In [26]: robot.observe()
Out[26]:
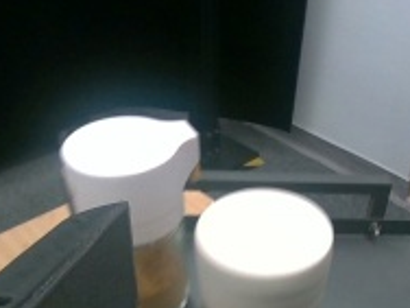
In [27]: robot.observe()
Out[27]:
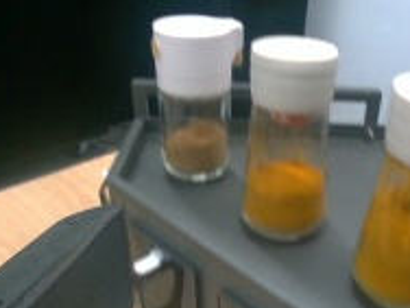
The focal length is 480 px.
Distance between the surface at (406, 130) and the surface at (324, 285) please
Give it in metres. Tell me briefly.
Close to 0.12 meters.
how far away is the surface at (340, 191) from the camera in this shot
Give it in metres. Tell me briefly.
Around 0.39 meters.
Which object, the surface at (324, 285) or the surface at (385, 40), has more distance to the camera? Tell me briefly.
The farther one is the surface at (385, 40).
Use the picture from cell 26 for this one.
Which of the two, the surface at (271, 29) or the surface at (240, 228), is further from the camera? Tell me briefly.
Probably the surface at (271, 29).
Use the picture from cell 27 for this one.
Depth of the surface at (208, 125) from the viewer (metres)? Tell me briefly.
About 0.39 meters.
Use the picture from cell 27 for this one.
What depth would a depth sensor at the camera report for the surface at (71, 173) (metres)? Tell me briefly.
It's roughly 0.70 meters from the lens.
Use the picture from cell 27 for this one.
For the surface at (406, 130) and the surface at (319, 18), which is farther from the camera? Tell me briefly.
Farther: the surface at (319, 18)
